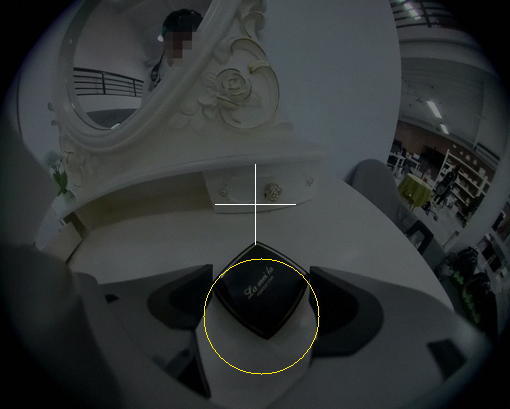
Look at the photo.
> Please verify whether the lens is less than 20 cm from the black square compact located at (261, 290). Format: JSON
{"result": true}
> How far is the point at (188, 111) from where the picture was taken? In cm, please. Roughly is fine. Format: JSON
{"result_cm": 17}
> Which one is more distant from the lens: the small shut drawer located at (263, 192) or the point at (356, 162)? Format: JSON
{"result": "point at (356, 162)"}
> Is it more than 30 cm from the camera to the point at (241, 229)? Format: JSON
{"result": false}
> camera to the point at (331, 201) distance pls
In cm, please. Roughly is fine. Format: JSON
{"result_cm": 19}
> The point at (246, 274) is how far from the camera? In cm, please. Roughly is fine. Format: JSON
{"result_cm": 10}
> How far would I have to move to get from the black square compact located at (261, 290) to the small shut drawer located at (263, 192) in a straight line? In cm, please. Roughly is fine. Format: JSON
{"result_cm": 11}
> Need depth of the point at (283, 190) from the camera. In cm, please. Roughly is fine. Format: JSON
{"result_cm": 16}
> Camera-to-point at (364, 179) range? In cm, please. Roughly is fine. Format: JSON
{"result_cm": 34}
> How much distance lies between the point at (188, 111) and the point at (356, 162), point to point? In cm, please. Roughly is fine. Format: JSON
{"result_cm": 51}
